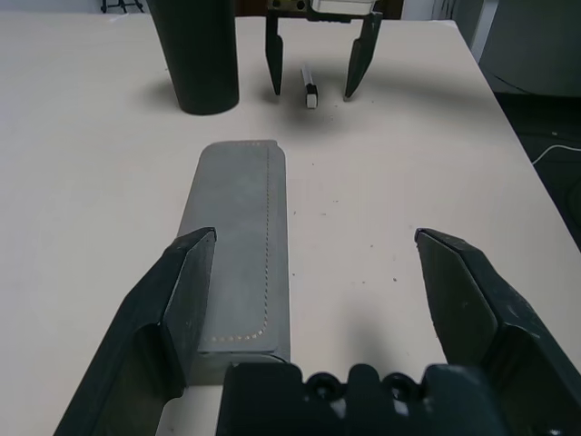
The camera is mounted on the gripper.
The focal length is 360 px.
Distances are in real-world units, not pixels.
d(the spot at pixel x=478, y=221, the spot at pixel x=324, y=110): 7 inches
the spot at pixel x=324, y=110 depth from viewpoint: 13 inches
the spot at pixel x=108, y=27 depth: 23 inches
camera range to the spot at pixel x=462, y=122: 12 inches
depth of the spot at pixel x=545, y=42: 63 inches
the spot at pixel x=431, y=34 to the spot at pixel x=545, y=42 dist: 60 inches
the spot at pixel x=91, y=158 distance from viewpoint: 11 inches
